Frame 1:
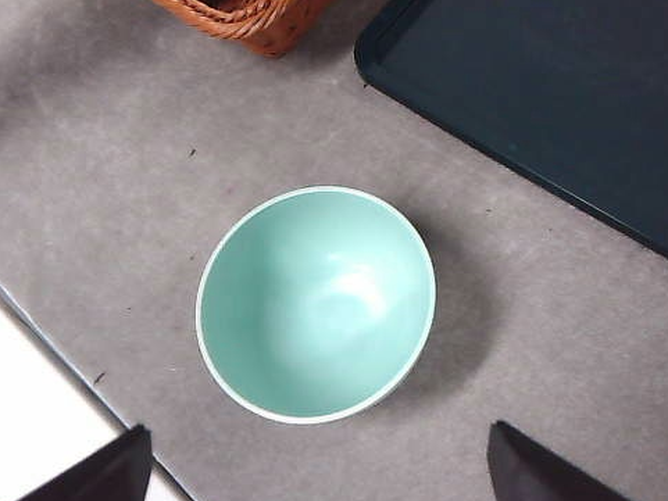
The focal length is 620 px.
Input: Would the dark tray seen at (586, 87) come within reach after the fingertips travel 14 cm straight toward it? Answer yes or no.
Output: no
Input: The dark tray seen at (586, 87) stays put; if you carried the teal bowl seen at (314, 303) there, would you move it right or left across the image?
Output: right
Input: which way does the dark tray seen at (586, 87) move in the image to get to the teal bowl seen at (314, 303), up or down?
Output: down
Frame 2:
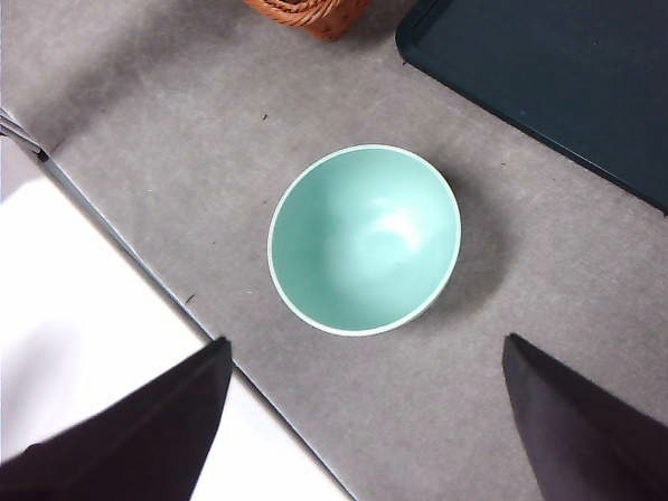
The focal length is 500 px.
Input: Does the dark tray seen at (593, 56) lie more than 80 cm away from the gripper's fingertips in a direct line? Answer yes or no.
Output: no
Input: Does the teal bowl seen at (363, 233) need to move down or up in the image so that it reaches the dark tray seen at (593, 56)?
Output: up
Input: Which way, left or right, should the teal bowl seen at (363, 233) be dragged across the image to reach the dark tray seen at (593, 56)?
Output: right
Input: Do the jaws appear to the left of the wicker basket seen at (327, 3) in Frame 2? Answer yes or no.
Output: no
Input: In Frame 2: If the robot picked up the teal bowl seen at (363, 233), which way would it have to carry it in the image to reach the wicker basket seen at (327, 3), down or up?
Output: up
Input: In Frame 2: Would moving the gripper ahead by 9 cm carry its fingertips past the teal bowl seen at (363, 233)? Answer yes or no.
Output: no
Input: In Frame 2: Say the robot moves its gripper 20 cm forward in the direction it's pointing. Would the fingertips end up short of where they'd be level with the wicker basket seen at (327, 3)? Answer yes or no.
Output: yes
